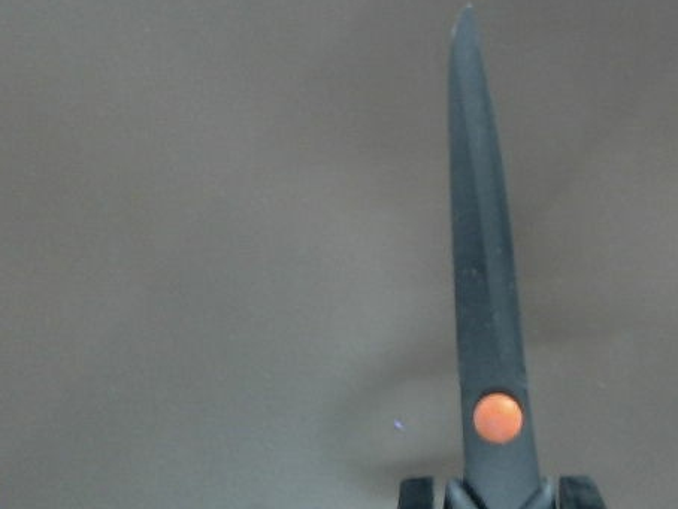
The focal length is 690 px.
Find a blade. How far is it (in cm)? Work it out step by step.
Position in the image: (499, 470)
Edge pixels: (455, 269), (513, 263)
Apparent span = sqrt((513 - 455)^2 + (269 - 263)^2) = 58 px
Real span: about 1.2 cm
Depth = focal length * real span / apparent span = 690 * 1.2 / 58 = 14.3 cm
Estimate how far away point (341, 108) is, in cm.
22.3
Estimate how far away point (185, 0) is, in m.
0.212
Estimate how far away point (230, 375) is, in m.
0.241
